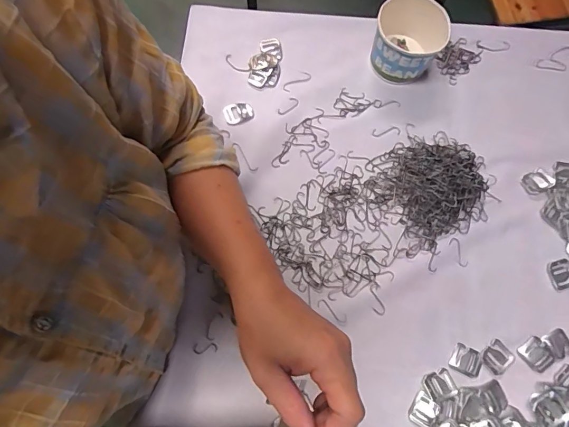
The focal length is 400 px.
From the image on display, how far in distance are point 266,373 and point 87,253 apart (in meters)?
0.141

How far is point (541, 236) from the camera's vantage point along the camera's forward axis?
50.7 centimetres

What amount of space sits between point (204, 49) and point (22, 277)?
0.454 m

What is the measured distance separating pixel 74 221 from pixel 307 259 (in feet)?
1.000

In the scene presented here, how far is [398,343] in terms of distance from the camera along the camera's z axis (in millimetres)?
468

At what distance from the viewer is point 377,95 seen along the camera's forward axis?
22.07 inches

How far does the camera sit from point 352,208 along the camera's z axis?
514 millimetres

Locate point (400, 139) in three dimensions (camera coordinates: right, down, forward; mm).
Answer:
(157, -101, 542)

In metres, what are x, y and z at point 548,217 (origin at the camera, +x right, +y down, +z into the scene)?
(0.339, 0.005, 0.512)

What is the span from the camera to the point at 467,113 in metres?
0.553

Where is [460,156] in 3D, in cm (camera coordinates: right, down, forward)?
(22.0, -7.1, 50.0)

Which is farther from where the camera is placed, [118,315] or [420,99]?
[420,99]

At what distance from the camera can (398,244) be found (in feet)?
1.648

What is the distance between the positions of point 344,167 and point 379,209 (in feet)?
0.236

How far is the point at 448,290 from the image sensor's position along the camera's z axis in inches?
19.14

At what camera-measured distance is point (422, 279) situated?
0.490 metres

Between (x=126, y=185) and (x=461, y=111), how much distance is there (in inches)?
18.53

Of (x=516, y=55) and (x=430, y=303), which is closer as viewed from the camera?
(x=430, y=303)

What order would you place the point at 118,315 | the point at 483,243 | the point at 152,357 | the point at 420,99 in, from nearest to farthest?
the point at 118,315
the point at 152,357
the point at 483,243
the point at 420,99

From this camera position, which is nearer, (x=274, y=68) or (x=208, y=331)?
(x=208, y=331)

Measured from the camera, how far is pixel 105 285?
264 millimetres

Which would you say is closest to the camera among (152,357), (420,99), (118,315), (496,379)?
(118,315)

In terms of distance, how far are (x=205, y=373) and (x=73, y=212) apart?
0.286 metres
